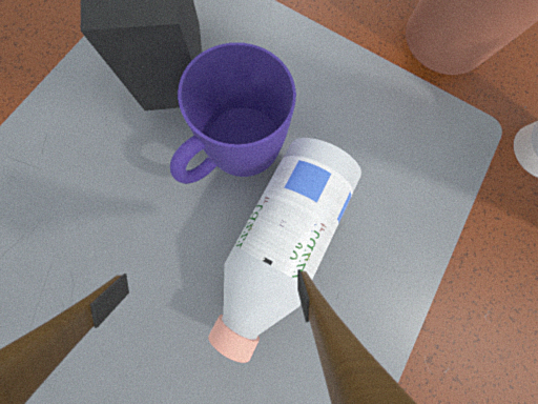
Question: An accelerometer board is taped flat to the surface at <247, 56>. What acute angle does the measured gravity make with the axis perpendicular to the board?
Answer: 90°

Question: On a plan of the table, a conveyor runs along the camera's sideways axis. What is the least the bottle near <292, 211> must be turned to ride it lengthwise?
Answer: 62°

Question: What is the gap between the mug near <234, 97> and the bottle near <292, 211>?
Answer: 0.5 cm

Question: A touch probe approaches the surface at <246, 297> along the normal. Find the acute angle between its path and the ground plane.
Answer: 58°

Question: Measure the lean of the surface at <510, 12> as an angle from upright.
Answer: 2°

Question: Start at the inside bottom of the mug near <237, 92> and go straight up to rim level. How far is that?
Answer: 6.4 cm

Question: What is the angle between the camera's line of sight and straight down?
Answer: 12°

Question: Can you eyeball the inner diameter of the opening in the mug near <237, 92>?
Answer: 6.7 cm

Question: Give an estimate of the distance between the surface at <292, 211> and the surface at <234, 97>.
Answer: 11.6 cm

